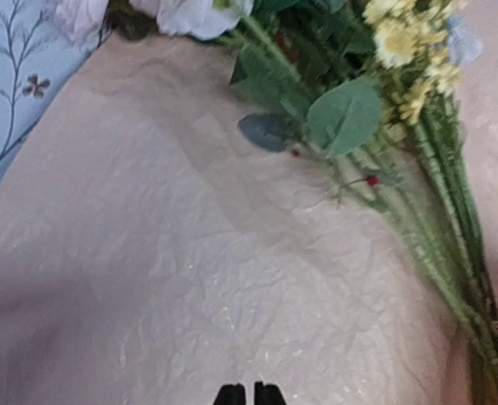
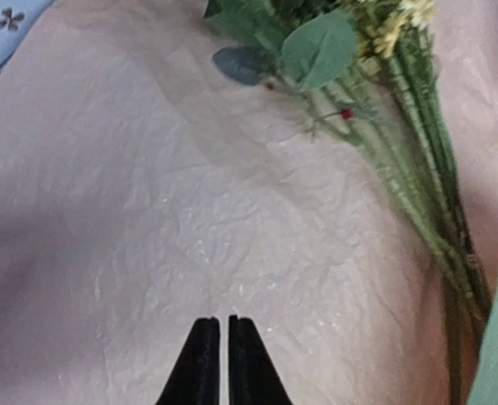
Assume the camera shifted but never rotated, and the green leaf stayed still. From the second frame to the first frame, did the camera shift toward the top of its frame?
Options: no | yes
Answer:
yes
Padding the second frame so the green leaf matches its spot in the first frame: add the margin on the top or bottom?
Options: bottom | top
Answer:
top
